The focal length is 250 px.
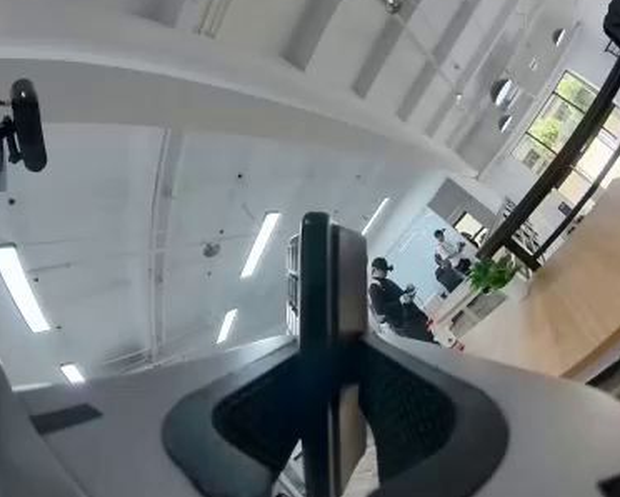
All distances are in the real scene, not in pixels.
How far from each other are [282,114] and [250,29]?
1588 millimetres

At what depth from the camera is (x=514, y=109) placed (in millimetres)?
5238

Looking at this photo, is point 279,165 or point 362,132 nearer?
point 362,132

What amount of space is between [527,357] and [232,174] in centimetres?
336.4

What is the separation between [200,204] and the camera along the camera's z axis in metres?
3.222

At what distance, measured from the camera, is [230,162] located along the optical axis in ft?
9.923

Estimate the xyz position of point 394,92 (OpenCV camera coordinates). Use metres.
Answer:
(1.506, -2.821, 3.865)

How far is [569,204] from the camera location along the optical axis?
5.401 meters

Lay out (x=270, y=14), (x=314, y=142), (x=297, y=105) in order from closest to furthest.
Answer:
1. (x=297, y=105)
2. (x=314, y=142)
3. (x=270, y=14)

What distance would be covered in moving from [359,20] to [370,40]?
43.9 centimetres

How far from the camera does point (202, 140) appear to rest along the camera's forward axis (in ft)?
8.329

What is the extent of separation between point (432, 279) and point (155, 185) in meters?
6.118

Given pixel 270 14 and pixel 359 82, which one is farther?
pixel 359 82

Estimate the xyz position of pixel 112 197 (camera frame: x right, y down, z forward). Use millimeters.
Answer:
(-1991, -444, 2183)

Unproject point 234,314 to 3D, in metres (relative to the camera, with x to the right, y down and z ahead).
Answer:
(-1.311, 1.150, 4.329)

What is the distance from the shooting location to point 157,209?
2534 mm

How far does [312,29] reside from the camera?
209.5cm

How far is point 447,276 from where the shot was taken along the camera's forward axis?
18.345 ft

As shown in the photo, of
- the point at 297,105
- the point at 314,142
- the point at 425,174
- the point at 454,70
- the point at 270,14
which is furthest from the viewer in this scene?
the point at 425,174

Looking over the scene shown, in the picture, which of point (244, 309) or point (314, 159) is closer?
point (314, 159)

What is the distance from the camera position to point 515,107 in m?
5.187

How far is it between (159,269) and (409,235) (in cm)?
563.4

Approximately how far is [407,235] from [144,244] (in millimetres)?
5823
